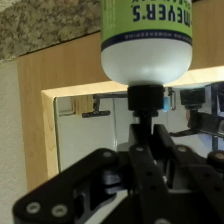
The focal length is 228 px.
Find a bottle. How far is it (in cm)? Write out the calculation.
Pixel: (146, 58)
Edge pixels: (100, 42), (192, 42)
Size in pixels = 192 - 100 = 92 px
Physical size ≈ 6.5 cm
Depth = focal length × physical size / size in pixels = 228 × 6.5 / 92 = 16.1 cm
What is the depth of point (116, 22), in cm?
15.7
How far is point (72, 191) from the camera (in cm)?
9.2
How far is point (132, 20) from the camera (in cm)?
15.2
